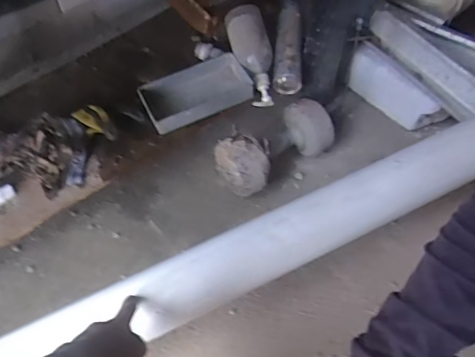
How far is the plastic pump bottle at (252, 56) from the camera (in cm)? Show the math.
Endpoints: (239, 6), (270, 106)
Actual size ~ 20.9 cm
Size in the image = sqrt((270 - 239)**2 + (106 - 6)**2) = 105 px
Focal length ~ 440 px
Distance = focal length * actual size / size in the image = 440 * 20.9 / 105 = 87.6 cm
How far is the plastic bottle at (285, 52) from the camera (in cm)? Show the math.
Endpoints: (287, 0), (287, 95)
Actual size ~ 19.5 cm
Size in the image = 95 - 0 = 95 px
Distance = focal length * actual size / size in the image = 440 * 19.5 / 95 = 90.3 cm
